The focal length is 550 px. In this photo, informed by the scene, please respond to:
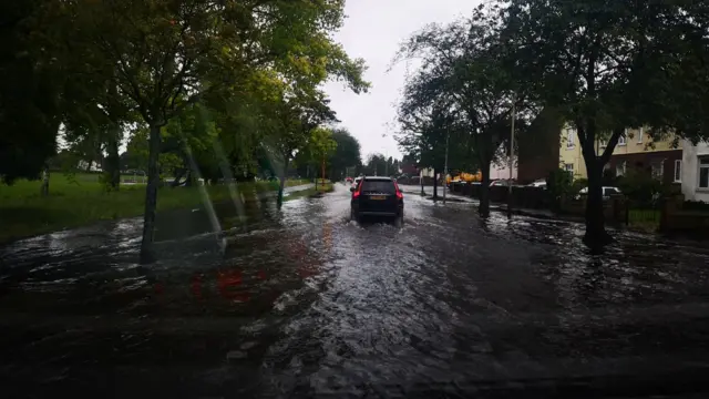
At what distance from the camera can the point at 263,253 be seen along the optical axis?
1206 centimetres

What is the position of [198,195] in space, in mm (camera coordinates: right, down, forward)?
(-8846, -220, 31141)

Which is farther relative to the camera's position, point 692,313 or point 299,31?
point 299,31

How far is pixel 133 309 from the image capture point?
688 cm

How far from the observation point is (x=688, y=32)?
13102 mm

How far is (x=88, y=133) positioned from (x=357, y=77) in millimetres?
13951

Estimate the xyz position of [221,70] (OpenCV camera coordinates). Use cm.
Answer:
(-246, -238, 1011)

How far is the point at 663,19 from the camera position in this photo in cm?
1327

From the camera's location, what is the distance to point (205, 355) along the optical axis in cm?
509

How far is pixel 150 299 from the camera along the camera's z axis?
24.4 ft

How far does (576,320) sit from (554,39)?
31.7 ft

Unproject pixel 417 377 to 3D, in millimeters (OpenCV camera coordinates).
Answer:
(524, 1489, 4590)

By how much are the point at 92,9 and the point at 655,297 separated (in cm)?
947

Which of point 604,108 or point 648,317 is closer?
point 648,317

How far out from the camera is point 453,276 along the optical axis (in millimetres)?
9438

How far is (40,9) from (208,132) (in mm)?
14052

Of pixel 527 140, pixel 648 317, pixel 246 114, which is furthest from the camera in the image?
pixel 527 140

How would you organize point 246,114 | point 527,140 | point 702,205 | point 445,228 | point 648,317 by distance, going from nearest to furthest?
point 648,317, point 246,114, point 445,228, point 702,205, point 527,140

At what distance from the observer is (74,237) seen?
1411 cm

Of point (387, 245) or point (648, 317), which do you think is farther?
point (387, 245)

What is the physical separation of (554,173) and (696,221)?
1140 cm

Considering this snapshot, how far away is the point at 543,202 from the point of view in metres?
32.6

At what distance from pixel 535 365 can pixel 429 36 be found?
24.3 m
